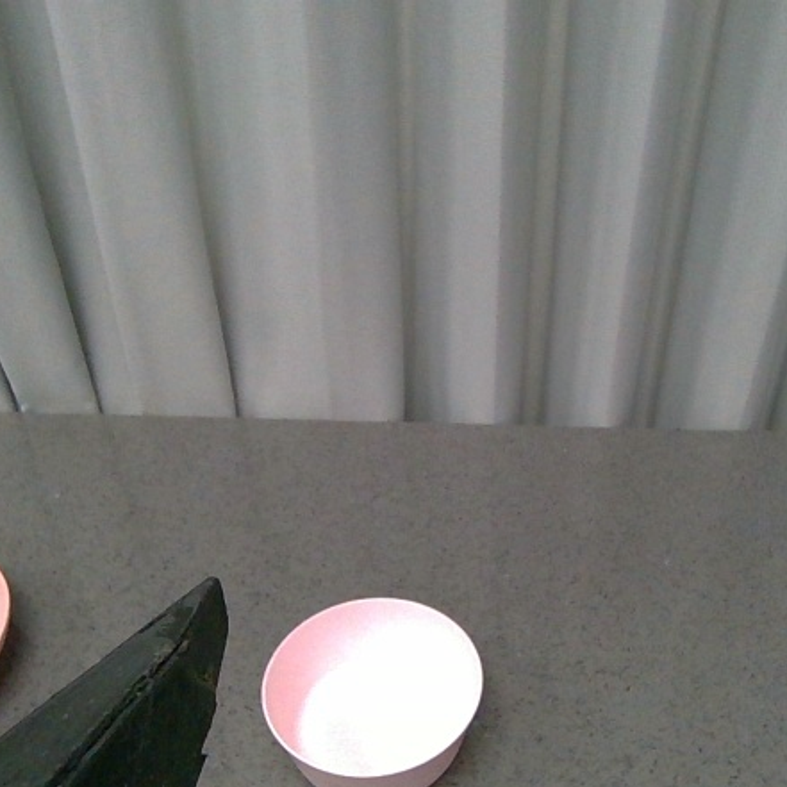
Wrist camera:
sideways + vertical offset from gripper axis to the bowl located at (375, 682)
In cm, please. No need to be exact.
5 centimetres left; 29 centimetres down.
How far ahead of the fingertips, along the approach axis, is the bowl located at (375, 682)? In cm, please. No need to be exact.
~23 centimetres.
